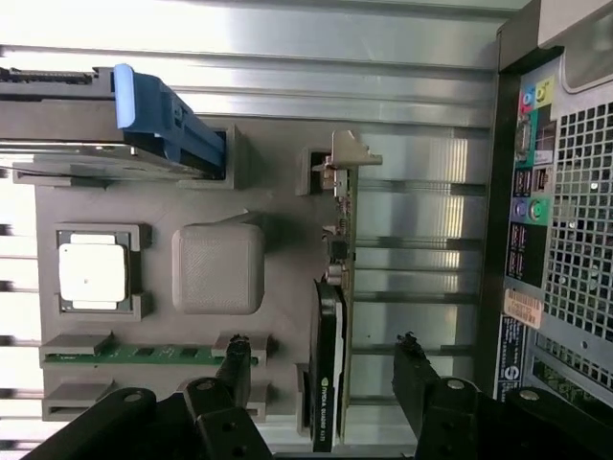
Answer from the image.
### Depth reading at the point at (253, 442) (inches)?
3.0 inches

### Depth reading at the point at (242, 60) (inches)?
10.0 inches

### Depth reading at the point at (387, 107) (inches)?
10.2 inches

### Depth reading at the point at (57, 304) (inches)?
9.7 inches

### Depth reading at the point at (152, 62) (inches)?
10.0 inches

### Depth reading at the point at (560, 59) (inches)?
8.2 inches

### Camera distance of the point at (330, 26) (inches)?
9.9 inches

